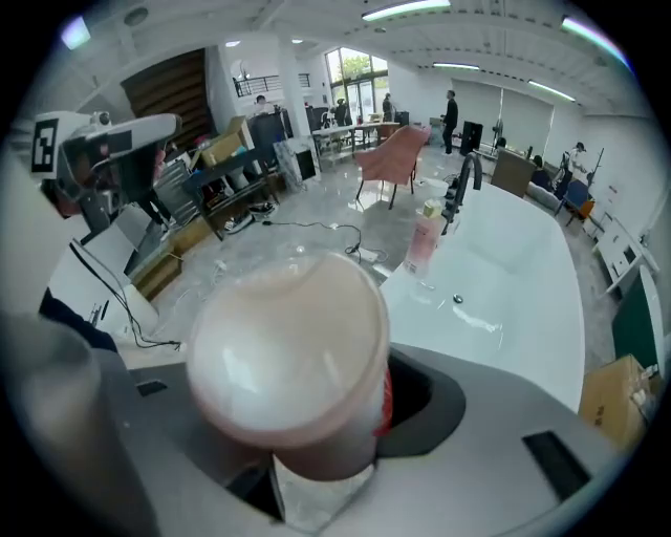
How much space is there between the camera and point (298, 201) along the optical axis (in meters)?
2.228

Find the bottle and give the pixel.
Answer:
(288,358)

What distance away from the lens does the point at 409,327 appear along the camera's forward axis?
30.29 inches

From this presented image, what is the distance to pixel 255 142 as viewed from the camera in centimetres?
215.2

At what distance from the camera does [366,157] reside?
153.5 centimetres

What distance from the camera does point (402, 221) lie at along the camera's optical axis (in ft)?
5.189

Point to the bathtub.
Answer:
(524, 305)

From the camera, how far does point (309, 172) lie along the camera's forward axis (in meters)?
2.309

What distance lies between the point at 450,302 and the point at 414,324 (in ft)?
0.919

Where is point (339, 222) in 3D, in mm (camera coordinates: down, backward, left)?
(-465, -1708, -41)

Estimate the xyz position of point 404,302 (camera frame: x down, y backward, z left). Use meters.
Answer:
(0.215, -0.856, -0.394)

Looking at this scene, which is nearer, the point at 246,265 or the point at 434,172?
the point at 246,265

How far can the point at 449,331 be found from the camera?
718 mm

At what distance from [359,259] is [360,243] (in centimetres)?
19.9

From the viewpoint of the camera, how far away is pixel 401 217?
1.634 metres

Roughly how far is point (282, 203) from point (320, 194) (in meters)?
0.596

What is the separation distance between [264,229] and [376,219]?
136.0 cm

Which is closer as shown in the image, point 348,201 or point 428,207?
point 428,207

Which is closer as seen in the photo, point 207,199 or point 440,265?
point 440,265
